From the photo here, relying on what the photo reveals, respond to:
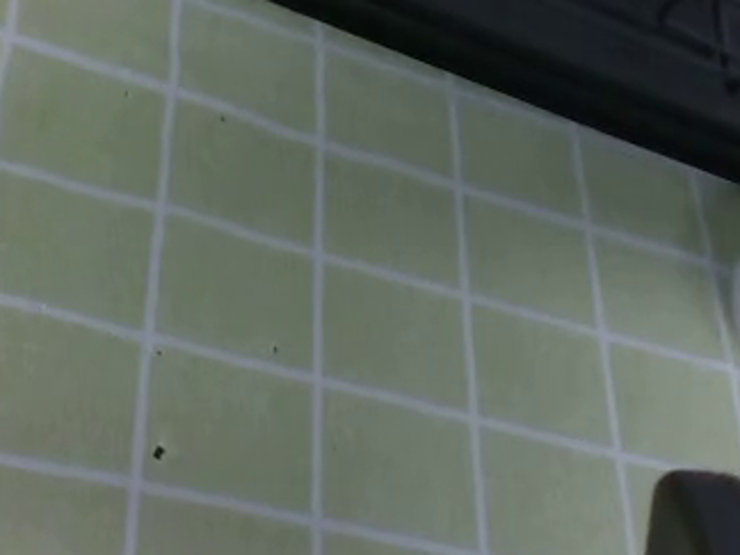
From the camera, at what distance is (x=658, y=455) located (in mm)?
417

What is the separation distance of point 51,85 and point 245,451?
117 mm

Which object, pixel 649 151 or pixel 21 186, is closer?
pixel 21 186

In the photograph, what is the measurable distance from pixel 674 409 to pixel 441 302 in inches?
3.23

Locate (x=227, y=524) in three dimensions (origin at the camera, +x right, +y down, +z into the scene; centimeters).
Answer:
(-3.5, 6.0, 33.5)

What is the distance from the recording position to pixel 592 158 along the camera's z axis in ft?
1.562

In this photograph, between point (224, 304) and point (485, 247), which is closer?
point (224, 304)

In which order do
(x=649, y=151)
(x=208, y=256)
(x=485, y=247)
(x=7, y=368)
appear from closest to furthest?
(x=7, y=368), (x=208, y=256), (x=485, y=247), (x=649, y=151)

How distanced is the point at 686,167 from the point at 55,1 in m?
0.231

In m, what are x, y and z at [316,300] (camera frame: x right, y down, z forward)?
(-0.015, 0.006, 0.385)

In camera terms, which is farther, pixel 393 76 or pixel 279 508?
pixel 393 76

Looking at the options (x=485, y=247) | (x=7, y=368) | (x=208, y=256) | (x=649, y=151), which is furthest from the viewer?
(x=649, y=151)

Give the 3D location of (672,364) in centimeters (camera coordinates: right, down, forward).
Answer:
(9.4, 2.7, 44.1)

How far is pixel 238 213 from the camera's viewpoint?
38.7 centimetres

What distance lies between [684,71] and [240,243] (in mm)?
184

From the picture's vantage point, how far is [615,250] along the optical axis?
45.7cm

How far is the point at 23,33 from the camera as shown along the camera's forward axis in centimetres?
38.3

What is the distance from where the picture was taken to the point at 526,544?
37.6cm

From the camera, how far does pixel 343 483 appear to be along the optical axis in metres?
0.358

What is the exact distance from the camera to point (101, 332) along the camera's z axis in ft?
1.133

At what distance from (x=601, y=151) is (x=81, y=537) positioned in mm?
244

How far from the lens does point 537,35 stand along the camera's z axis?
1.499 ft
